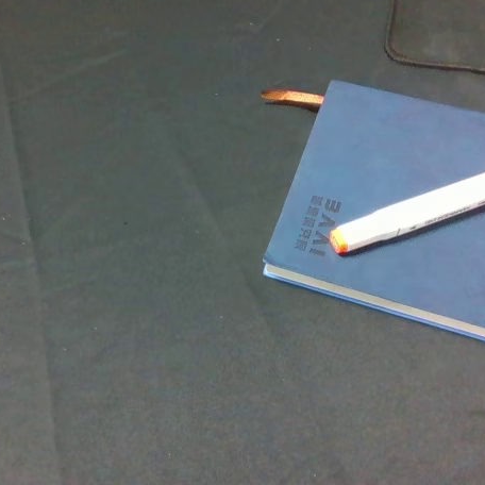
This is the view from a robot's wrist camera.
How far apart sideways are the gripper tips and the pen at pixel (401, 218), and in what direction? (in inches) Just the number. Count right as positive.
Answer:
4.1
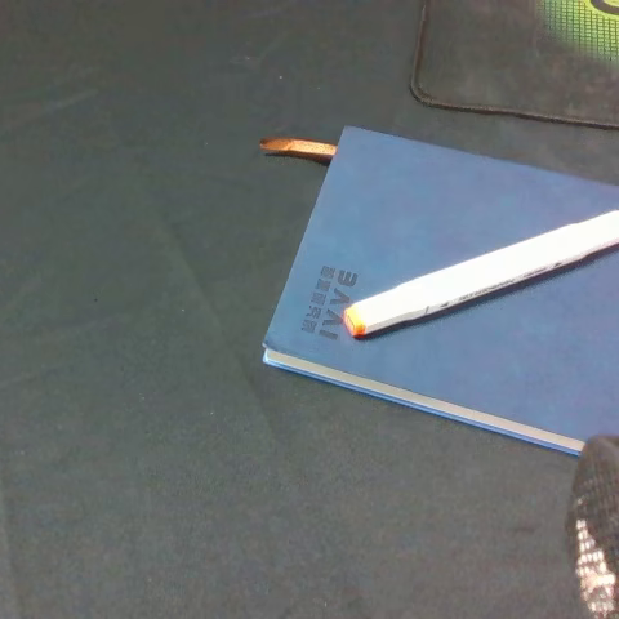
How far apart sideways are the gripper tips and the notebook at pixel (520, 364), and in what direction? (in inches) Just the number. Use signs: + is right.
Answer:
5.6
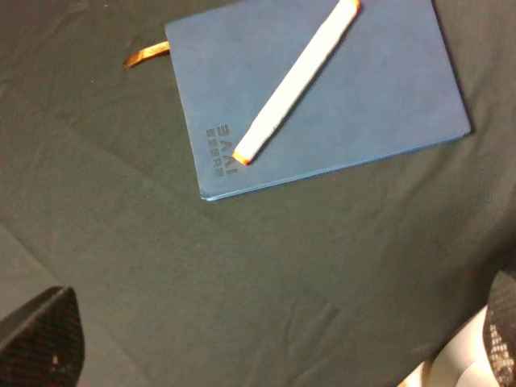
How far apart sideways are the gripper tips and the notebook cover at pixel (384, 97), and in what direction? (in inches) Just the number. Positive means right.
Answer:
3.7
